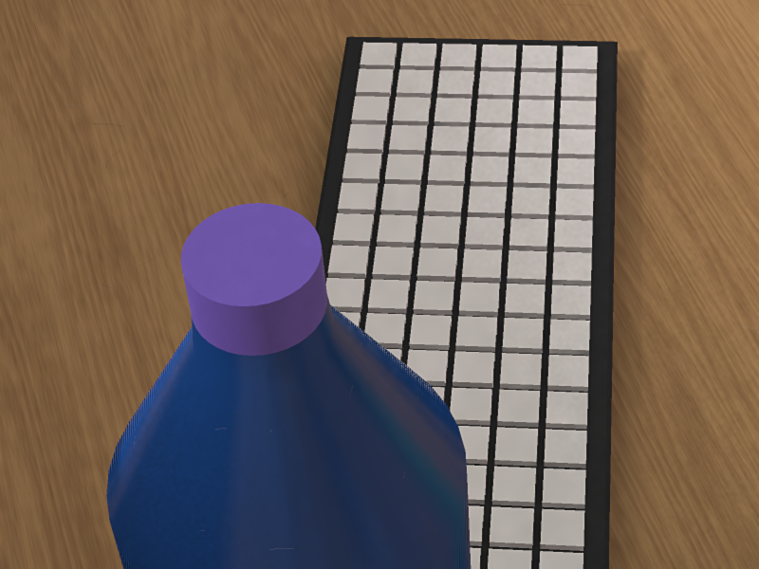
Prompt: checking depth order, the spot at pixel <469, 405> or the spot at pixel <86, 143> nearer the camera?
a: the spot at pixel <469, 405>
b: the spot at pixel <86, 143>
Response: a

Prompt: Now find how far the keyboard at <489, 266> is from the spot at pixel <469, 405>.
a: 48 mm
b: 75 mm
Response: b

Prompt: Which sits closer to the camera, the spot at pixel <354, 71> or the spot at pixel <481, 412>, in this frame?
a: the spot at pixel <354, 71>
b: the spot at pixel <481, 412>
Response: b

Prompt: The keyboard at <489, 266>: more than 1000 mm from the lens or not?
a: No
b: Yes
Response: a

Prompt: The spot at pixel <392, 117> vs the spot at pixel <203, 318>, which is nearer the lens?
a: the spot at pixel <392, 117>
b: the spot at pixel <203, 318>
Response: b

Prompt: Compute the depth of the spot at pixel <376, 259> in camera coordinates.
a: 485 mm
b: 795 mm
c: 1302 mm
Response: b

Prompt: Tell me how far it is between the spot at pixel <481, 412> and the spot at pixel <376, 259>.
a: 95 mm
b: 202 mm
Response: a

